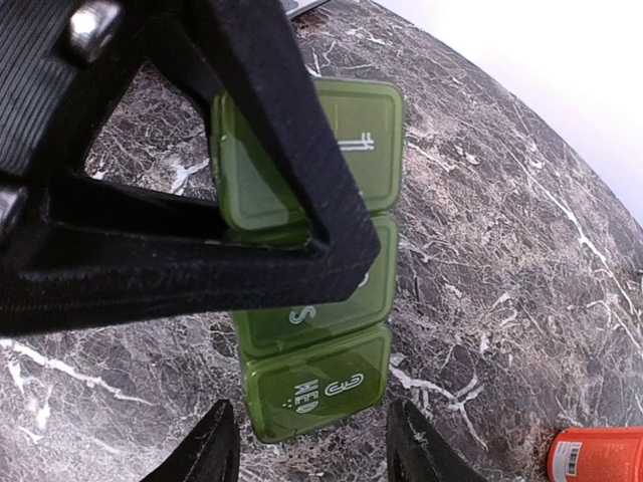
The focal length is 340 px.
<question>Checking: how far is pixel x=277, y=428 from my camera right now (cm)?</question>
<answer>Close to 7.9 cm.</answer>
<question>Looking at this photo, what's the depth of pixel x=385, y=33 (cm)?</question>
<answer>Somewhere near 32.5 cm.</answer>
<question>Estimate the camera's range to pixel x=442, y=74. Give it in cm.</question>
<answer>Maybe 32.4 cm.</answer>
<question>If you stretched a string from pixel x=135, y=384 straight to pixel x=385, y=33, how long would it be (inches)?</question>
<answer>15.3 in</answer>
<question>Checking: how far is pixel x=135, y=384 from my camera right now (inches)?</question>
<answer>That's 6.2 in.</answer>
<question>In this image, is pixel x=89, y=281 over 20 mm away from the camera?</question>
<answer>Yep</answer>
